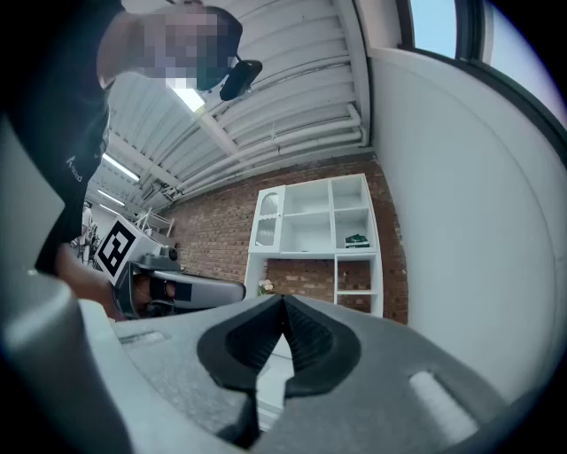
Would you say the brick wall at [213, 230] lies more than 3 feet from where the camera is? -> Yes.
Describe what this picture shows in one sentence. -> A fisheye view over a gripper's black fingertips shows a white shelving unit against a brick wall, with a person in a dark shirt on the left holding a similar device.
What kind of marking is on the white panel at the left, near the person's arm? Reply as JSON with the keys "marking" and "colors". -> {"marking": "square blocky fiducial-style marker", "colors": ["black", "white"]}
